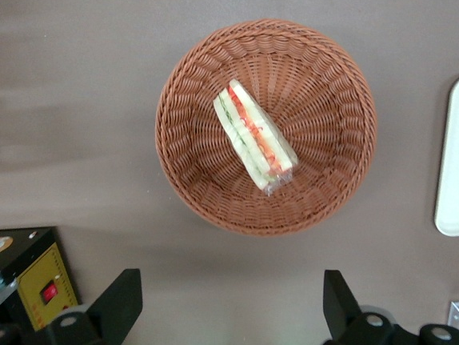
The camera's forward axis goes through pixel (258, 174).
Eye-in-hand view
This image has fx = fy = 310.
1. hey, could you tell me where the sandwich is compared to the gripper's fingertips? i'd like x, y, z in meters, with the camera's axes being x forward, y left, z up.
(0.202, -0.009, 0.099)
